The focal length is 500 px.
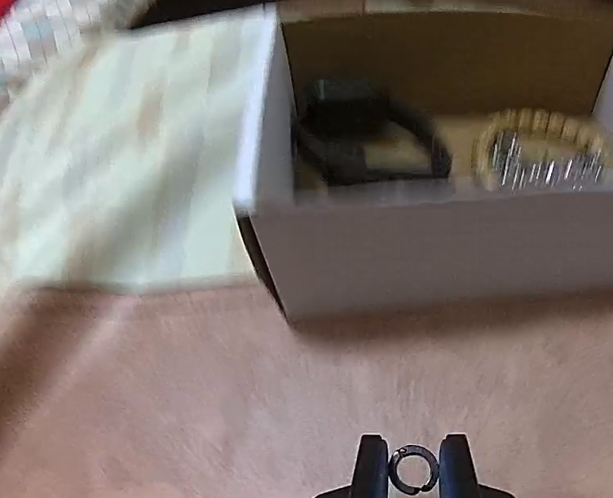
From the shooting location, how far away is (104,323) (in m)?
0.212

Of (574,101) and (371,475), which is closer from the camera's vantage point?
(371,475)

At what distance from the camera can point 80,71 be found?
13.76 inches

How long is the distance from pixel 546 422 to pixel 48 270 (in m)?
0.219

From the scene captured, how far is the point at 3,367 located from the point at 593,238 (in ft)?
0.810

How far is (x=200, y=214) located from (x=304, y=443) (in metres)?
0.121

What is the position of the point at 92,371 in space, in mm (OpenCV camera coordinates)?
(-96, 49, 200)

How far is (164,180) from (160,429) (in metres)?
0.118

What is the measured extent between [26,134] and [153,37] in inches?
4.92

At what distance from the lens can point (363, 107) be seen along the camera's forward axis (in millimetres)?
238

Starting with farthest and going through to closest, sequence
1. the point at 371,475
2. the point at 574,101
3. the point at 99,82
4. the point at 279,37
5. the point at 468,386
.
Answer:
1. the point at 99,82
2. the point at 574,101
3. the point at 279,37
4. the point at 468,386
5. the point at 371,475

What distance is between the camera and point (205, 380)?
0.192m

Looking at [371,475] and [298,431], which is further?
[298,431]

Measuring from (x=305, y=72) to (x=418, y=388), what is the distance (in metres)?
0.158

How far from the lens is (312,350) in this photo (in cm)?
19.2

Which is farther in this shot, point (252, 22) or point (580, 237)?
point (252, 22)

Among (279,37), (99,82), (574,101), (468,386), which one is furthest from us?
(99,82)

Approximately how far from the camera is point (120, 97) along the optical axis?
31.1cm

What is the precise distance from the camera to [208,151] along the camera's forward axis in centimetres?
25.1

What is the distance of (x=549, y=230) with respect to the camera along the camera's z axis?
0.154m

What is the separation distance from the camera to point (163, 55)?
33.9cm

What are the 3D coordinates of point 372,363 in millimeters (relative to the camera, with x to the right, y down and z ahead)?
(25, 43, 185)

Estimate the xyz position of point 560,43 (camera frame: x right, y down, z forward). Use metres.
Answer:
(0.121, -0.109, 0.214)
